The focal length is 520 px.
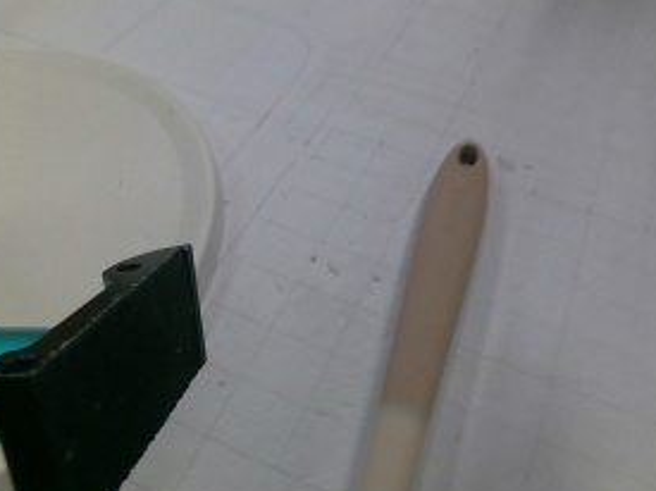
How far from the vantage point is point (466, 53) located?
0.886 feet

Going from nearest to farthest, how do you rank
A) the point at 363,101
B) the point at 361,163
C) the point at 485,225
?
the point at 485,225
the point at 361,163
the point at 363,101

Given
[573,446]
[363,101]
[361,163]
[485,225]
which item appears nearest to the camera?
[573,446]

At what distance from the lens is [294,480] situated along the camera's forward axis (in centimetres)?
15.5

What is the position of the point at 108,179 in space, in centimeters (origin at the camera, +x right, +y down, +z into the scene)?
(-8.4, -2.6, 21.4)

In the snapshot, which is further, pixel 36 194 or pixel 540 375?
pixel 36 194

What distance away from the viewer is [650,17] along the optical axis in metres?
0.285

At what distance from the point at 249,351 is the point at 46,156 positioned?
120 millimetres

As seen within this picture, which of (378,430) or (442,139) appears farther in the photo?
(442,139)

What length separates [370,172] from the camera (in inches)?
8.81

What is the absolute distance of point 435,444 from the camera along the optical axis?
159 millimetres

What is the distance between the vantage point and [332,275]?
195mm

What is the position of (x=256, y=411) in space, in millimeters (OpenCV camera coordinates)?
(-22, 52, 168)

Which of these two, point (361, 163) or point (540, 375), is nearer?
point (540, 375)

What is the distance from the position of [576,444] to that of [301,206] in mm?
133

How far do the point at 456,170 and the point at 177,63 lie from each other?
15.8 centimetres

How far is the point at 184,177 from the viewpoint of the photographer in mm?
213

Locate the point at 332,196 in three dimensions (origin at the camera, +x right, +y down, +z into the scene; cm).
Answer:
(0.3, -2.0, 21.7)

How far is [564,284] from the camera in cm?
18.6

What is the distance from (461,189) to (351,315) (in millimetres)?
66

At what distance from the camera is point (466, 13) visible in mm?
292

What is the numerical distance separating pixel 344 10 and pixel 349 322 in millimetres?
198

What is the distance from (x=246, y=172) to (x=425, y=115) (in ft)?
0.288
